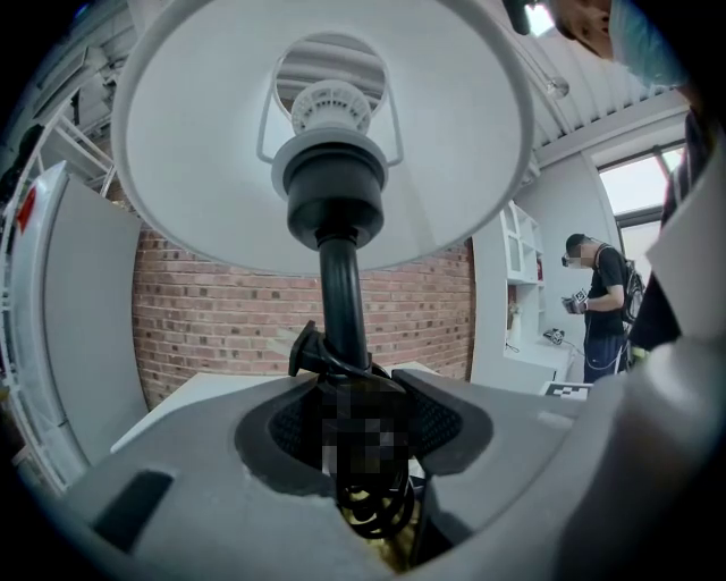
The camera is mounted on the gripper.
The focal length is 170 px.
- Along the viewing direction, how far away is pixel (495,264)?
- Around 1.01 meters.
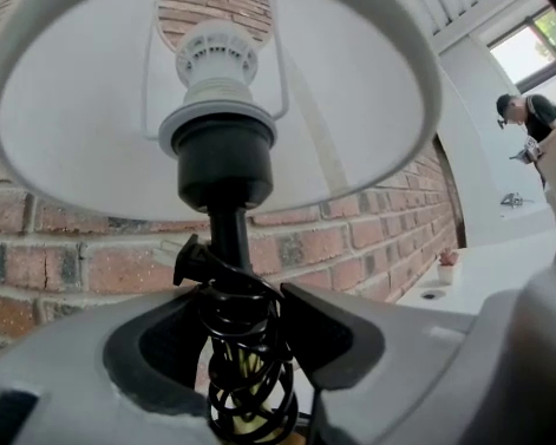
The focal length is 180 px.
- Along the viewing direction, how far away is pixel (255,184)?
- Around 0.08 meters.
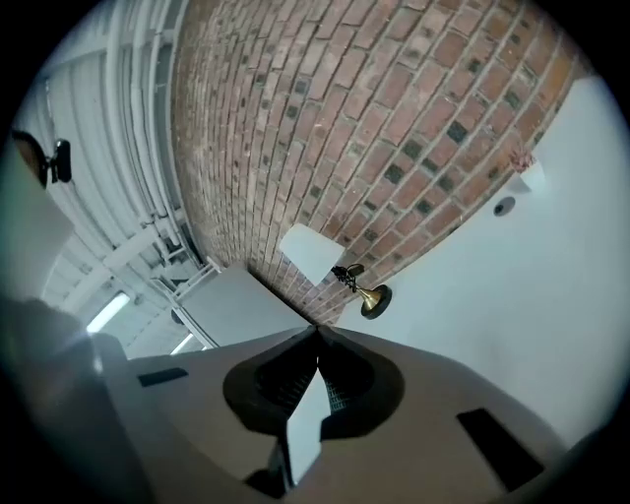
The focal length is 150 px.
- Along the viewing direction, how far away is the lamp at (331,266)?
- Around 0.41 meters.
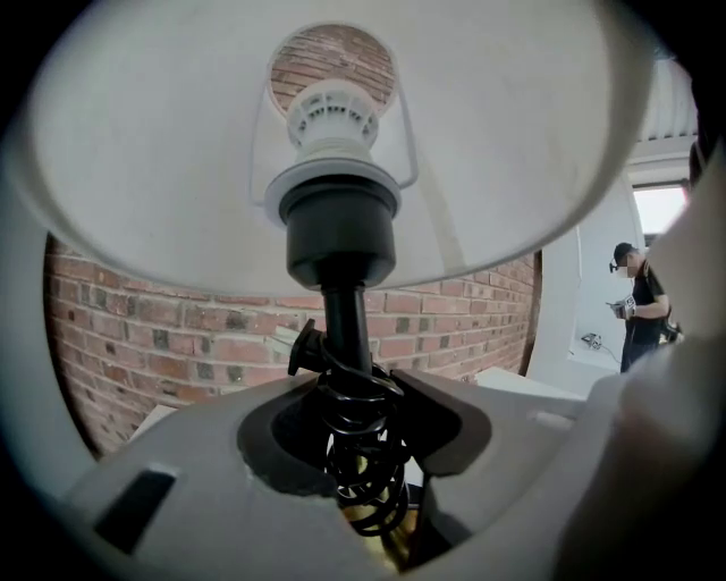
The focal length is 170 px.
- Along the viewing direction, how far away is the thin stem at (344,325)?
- Around 0.09 meters.
